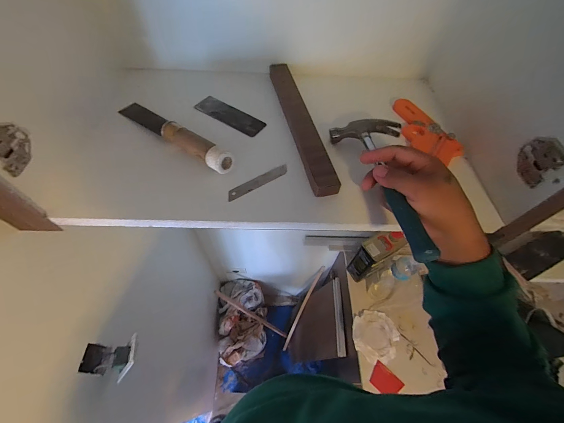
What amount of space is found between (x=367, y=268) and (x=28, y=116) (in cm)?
99.7

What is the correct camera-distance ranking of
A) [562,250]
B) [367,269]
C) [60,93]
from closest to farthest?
[60,93] < [562,250] < [367,269]

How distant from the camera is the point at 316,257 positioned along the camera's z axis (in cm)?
134.6

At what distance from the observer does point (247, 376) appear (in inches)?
65.95

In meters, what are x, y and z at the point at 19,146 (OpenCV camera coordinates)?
(-0.305, -0.076, 0.304)

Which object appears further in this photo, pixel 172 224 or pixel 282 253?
pixel 282 253

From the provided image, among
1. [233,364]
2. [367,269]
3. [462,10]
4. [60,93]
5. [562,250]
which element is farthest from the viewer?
[233,364]

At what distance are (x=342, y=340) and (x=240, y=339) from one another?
2.180ft

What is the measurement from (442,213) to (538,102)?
0.477 ft

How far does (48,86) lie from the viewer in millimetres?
378

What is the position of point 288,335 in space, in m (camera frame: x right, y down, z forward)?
(0.040, 0.841, 1.774)

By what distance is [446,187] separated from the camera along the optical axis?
273 mm

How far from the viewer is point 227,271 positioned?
1528 millimetres

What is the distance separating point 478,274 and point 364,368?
33.21 inches

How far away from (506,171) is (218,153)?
1.239 feet

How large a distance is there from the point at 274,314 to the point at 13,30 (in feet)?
6.130

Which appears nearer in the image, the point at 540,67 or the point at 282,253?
the point at 540,67

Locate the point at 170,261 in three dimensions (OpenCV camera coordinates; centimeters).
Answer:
(-42.7, 19.1, 100.5)

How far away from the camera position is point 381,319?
1.019 meters

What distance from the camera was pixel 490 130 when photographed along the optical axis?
0.363 meters

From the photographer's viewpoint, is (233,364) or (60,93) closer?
(60,93)

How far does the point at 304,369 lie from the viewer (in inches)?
65.68

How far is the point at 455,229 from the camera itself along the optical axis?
0.286 metres
